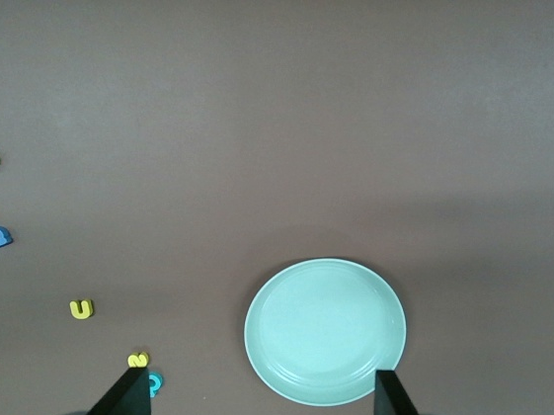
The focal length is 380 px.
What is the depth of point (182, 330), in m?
0.495
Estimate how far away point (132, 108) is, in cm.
43.3
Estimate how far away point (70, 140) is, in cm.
44.1
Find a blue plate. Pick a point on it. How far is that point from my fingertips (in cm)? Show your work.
Where the fingertips would meet: at (265, 377), depth ≈ 16.4 cm
Blue plate: at (324, 325), depth ≈ 48.7 cm
Ahead = object depth - fingertip depth = 48.7 - 16.4 = 32.3 cm
Right of the fingertips ≈ 5.4 cm
Down from the fingertips ≈ 5.1 cm
Straight-line distance = sqrt(ahead^2 + right^2 + down^2) = sqrt(32.3^2 + 5.4^2 + 5.1^2) = 33.1 cm
